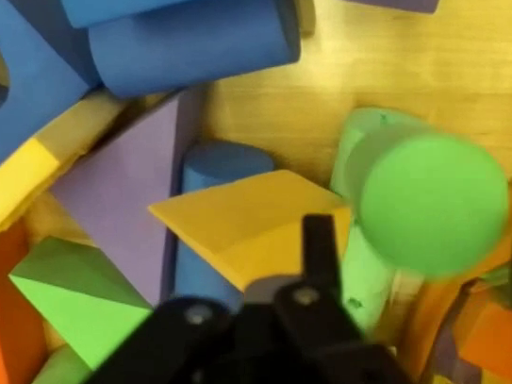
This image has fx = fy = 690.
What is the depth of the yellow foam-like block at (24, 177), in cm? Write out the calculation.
True size ≈ 1.6 cm
Edge pixels: (7, 159), (39, 192)
Size in the image = sqrt((39 - 7)^2 + (192 - 159)^2) = 46 px
Distance = focal length * true size / size in the image = 690 * 1.6 / 46 = 24.0 cm
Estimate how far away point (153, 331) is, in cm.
11.1
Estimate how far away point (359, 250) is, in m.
0.27
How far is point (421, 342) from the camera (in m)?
0.30
